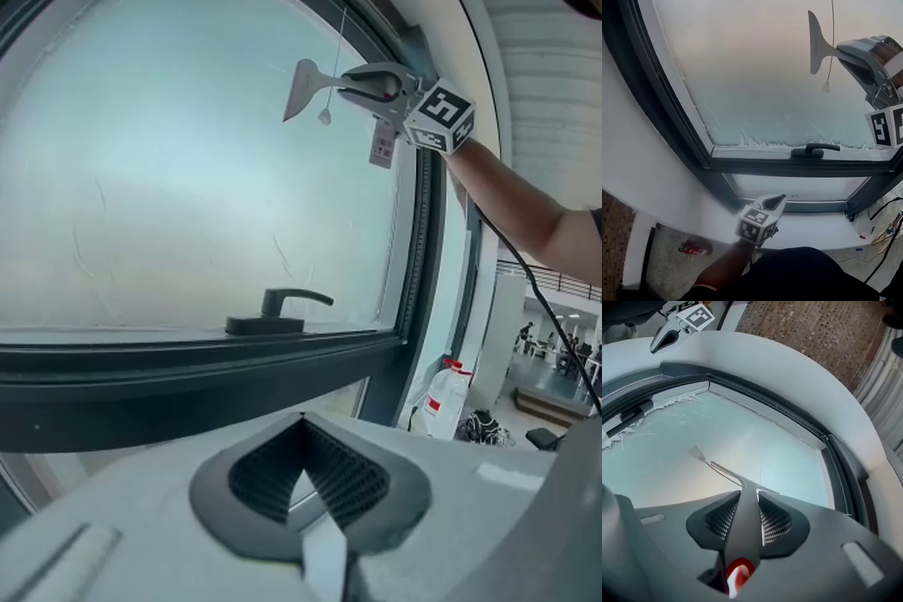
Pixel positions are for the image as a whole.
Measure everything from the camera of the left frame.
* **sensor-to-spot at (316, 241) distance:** 0.340 meters.
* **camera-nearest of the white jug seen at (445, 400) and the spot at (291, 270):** The spot at (291, 270).
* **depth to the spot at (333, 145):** 0.325 meters.
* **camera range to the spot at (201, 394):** 0.176 meters.
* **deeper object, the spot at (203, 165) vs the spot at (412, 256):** The spot at (412, 256).
